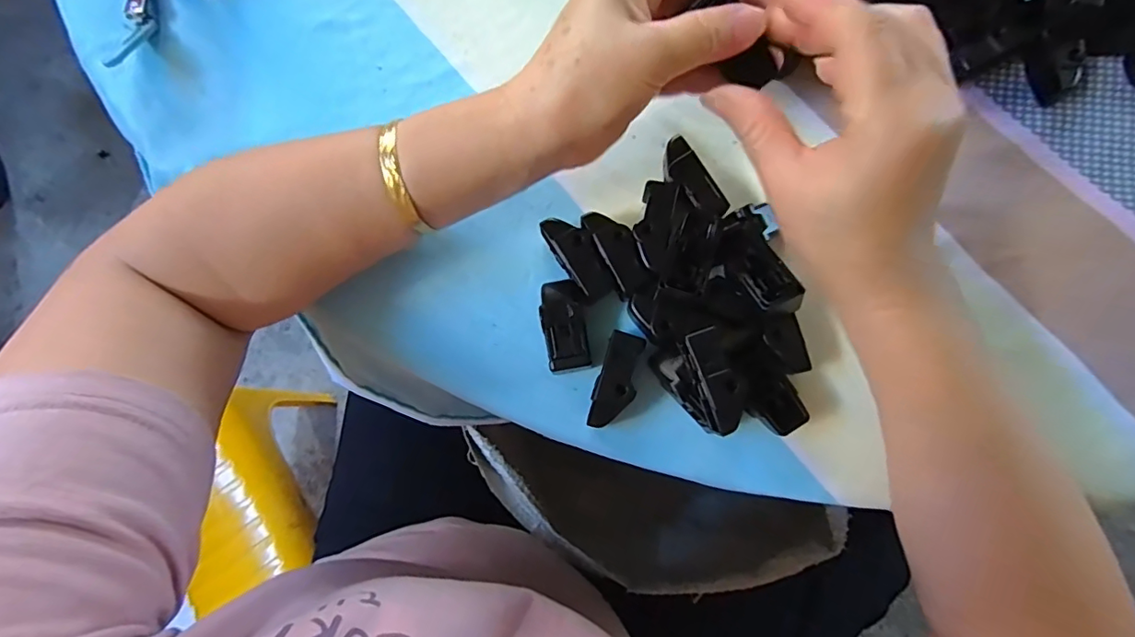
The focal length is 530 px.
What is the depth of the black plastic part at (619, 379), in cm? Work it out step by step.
Edges: (630, 334), (600, 427)
Real span ≈ 5.0 cm
Span in pixels = √((630 − 600)² + (427 − 334)²) = 98 px
Depth = focal length × real span / span in pixels = 530 × 5.0 / 98 = 27.0 cm
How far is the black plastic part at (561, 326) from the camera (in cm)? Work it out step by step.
Edges: (559, 280), (571, 370)
Real span ≈ 4.7 cm
Span in pixels = √((571 − 559)² + (370 − 280)²) = 91 px
Depth = focal length × real span / span in pixels = 530 × 4.7 / 91 = 27.4 cm
